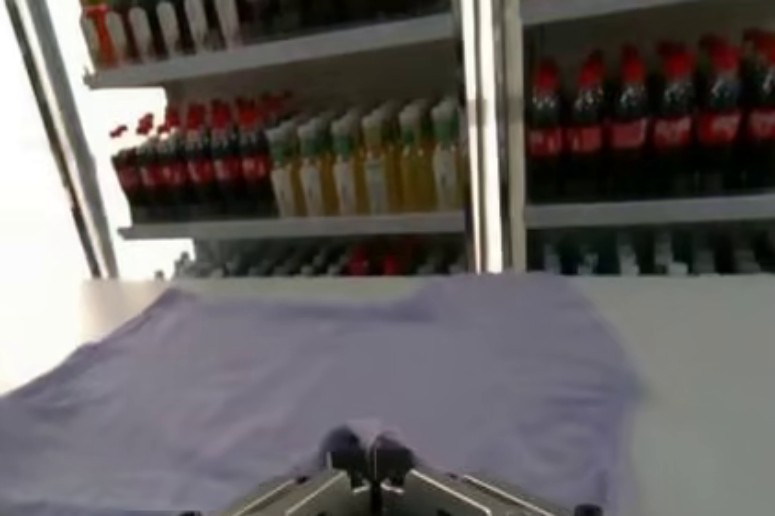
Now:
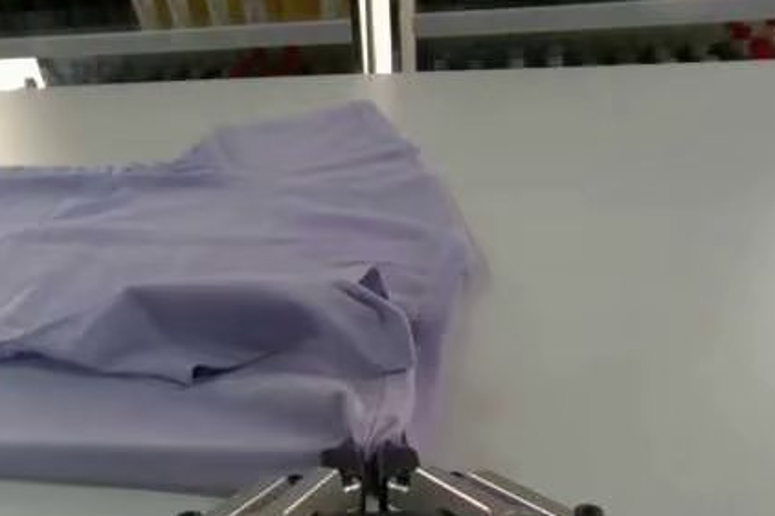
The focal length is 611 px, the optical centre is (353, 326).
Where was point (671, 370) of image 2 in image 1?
out of view
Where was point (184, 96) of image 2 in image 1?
[315, 292]
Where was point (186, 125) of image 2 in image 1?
[315, 321]
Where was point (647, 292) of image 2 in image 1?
out of view
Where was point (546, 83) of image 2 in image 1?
[648, 292]
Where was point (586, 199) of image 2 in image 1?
[686, 419]
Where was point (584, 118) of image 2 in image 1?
[686, 330]
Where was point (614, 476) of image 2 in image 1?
out of view
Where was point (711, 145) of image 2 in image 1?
out of view
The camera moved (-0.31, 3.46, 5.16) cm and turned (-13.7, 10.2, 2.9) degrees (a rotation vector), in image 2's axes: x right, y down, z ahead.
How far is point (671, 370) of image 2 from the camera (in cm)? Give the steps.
Match in image 1: out of view, so can't triangulate
Depth by eye ~ 29.0 cm
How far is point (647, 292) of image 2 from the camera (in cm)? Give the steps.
Match in image 1: out of view, so can't triangulate
Depth by eye ~ 33.4 cm
